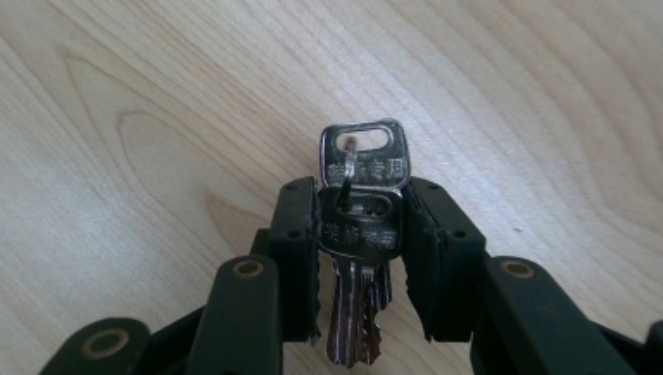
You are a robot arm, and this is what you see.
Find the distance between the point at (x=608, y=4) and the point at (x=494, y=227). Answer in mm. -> roughly 87 mm
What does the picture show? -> It shows a few metal keys held between the black fingers of a gripper above a light wood-grain surface.
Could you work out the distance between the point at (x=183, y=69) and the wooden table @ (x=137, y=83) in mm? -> roughly 17 mm
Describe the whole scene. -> A black two-fingered gripper holds a small bunch of silver metal keys by their heads, with the toothed blades pointing toward the bottom of the photo. Behind them is a pale surface with a visible wood grain. Nothing else is on the part of the surface in view.
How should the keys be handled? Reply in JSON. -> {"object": "keys", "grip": "pinch the flat heads from both sides", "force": "firm enough to stop slipping", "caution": "keep the keys together so none slides out"}
